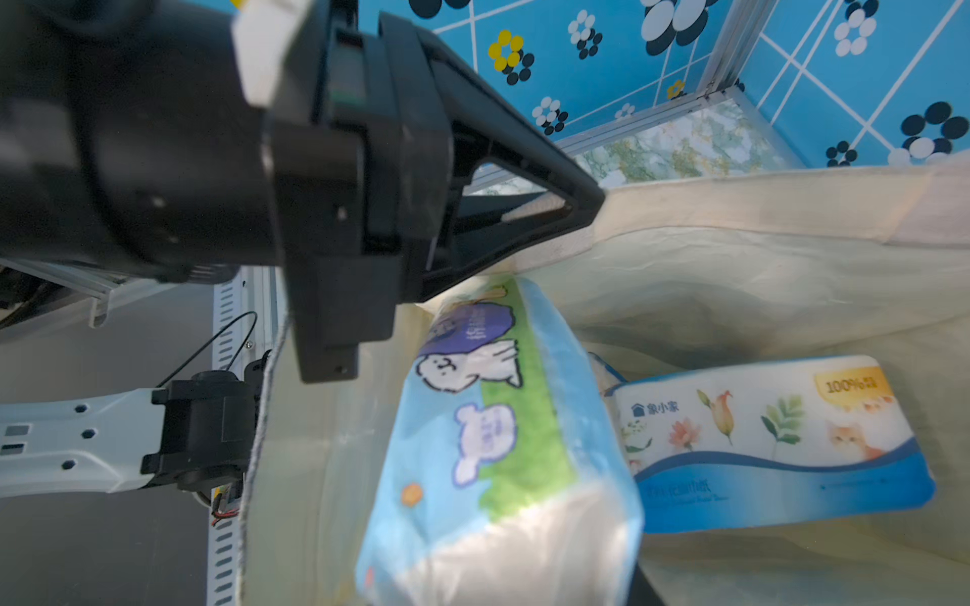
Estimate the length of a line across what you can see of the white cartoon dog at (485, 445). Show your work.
Physical span ≈ 1.1 cm
Edge pixels: (459, 444), (514, 447)
Apparent span = √((514 − 459)² + (447 − 444)²) = 55 px
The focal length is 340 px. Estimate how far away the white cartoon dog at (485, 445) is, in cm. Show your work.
Distance from the camera = focal length × physical span ÷ apparent span = 340 × 1.1 ÷ 55 = 6.8 cm
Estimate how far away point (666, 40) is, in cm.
50.6
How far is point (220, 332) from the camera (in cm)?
49.4
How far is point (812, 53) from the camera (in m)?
0.449
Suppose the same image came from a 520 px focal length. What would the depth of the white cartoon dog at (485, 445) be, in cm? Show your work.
Distance from the camera = focal length × physical span ÷ apparent span = 520 × 1.1 ÷ 55 = 10.4 cm
